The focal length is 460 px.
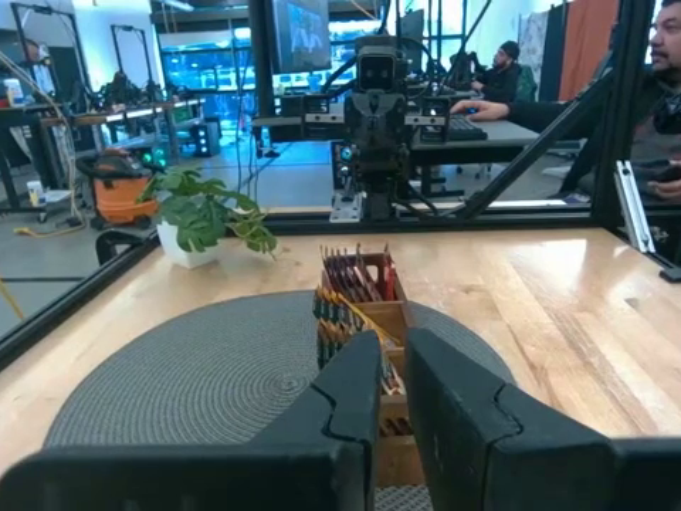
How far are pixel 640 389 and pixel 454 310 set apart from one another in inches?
7.32

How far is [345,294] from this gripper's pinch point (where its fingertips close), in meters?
0.311

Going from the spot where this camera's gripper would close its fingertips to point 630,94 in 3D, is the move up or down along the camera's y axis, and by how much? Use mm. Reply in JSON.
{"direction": "up", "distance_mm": 257}

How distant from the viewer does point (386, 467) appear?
0.276 m

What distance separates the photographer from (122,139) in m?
3.718

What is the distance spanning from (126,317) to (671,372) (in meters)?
0.539

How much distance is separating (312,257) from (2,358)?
1.230 ft

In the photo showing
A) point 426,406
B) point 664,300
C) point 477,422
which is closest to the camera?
point 477,422

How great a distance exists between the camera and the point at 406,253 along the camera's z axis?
2.178ft

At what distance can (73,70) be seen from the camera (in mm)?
3491

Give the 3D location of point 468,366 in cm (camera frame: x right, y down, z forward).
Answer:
(2.3, 2.0, 8.2)

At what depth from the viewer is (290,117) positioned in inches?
47.21

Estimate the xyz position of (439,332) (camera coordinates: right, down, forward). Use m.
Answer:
(0.098, 0.077, 0.455)

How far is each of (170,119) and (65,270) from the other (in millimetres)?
1634

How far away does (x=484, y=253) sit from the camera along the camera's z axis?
64.9 centimetres

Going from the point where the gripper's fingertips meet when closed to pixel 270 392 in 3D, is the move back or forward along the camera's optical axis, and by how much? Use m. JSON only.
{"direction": "forward", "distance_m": 0.271}

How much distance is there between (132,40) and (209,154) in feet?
3.815

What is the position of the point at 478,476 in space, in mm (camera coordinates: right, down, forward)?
(19, 31, 63)

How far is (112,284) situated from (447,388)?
0.620 meters

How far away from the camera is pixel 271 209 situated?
0.847 m

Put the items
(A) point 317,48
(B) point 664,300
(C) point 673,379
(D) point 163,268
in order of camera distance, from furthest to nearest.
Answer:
(A) point 317,48
(D) point 163,268
(B) point 664,300
(C) point 673,379

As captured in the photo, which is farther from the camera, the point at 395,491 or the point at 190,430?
the point at 190,430

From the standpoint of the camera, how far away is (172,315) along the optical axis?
518 millimetres

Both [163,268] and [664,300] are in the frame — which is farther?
[163,268]

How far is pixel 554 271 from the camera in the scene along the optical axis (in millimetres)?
580

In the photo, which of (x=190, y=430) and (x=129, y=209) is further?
(x=129, y=209)

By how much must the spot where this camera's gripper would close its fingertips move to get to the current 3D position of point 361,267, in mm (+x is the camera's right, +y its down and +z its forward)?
(9, -9, 331)
